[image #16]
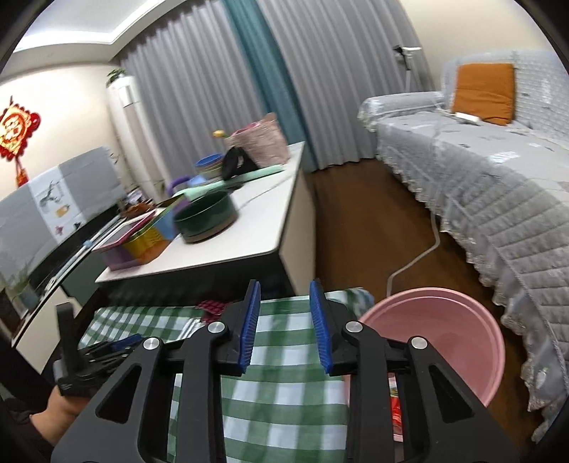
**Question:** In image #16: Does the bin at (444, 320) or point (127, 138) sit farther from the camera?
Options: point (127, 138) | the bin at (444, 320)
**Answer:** point (127, 138)

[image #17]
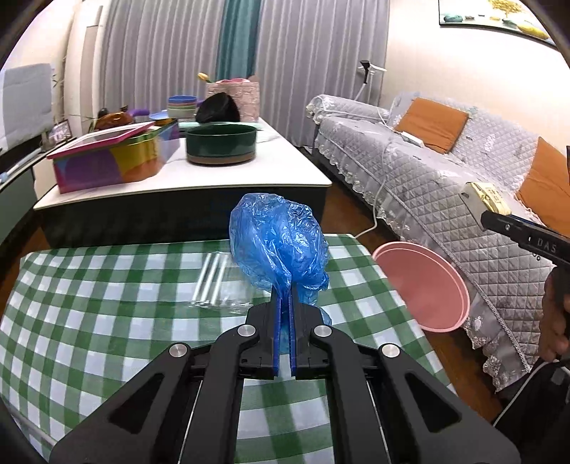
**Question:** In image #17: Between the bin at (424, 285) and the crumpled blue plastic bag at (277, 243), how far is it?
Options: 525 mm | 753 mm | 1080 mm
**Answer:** 525 mm

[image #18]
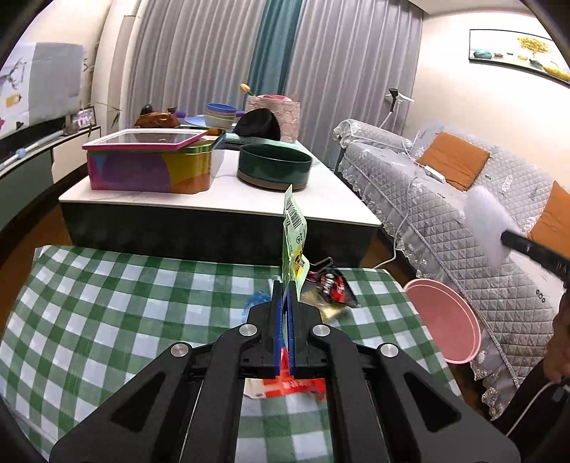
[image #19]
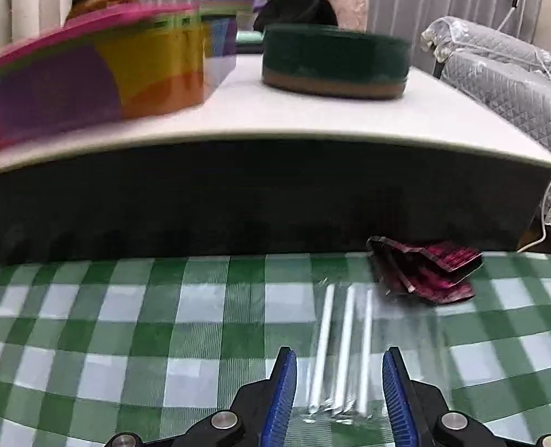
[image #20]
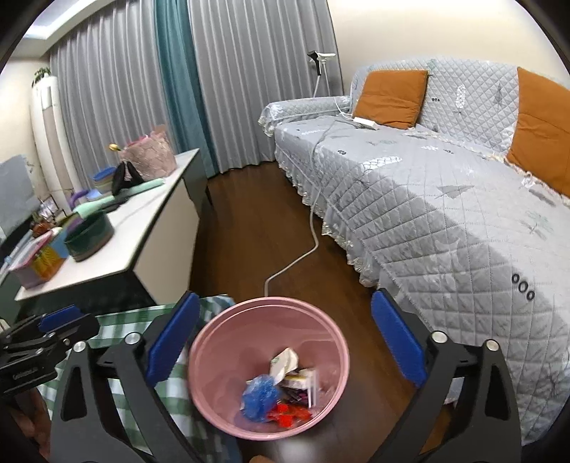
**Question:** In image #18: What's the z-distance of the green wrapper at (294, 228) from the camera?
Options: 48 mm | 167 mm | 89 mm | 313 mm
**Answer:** 167 mm

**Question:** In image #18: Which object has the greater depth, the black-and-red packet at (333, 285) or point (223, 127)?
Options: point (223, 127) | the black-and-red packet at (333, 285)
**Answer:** point (223, 127)

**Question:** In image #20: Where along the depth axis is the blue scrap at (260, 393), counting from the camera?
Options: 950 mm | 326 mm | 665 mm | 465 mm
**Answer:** 326 mm

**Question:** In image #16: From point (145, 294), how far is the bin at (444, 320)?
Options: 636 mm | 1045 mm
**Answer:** 636 mm

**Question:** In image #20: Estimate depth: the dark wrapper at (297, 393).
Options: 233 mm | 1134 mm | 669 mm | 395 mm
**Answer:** 395 mm

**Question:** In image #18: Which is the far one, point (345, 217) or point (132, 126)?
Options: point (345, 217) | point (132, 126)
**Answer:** point (132, 126)

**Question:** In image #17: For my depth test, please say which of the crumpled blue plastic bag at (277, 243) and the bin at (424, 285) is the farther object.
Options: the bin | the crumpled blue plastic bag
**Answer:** the bin

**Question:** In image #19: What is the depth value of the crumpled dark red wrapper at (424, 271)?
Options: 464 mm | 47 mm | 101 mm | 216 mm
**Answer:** 216 mm

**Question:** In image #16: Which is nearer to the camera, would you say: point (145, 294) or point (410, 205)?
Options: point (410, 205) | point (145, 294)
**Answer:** point (145, 294)

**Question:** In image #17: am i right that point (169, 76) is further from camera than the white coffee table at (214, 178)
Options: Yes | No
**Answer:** Yes

